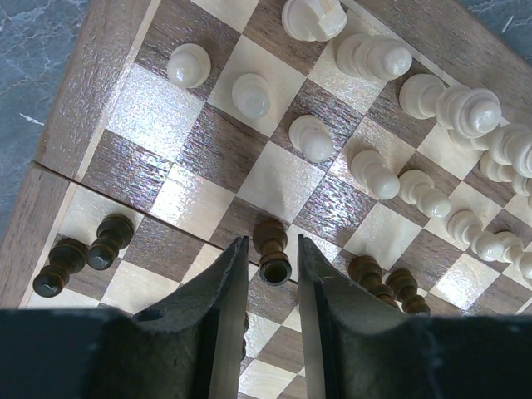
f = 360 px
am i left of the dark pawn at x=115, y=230 no
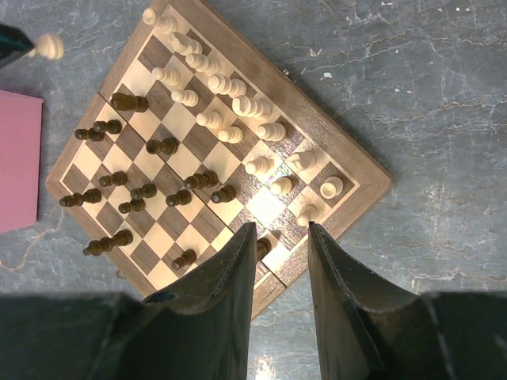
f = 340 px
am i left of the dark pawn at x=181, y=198 no
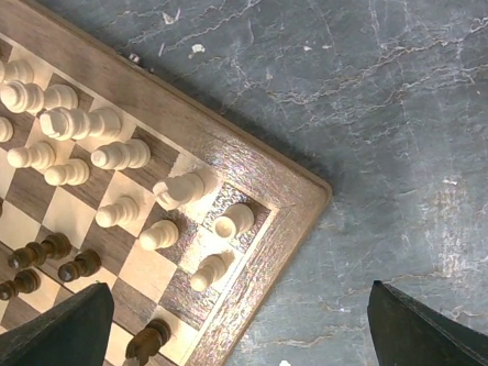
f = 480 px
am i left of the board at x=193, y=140 no
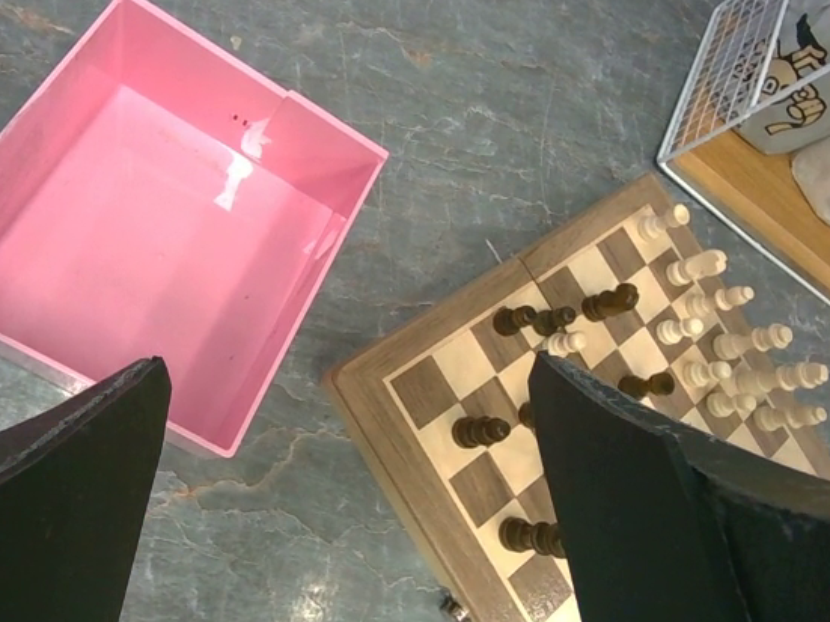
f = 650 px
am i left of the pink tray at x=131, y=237 no
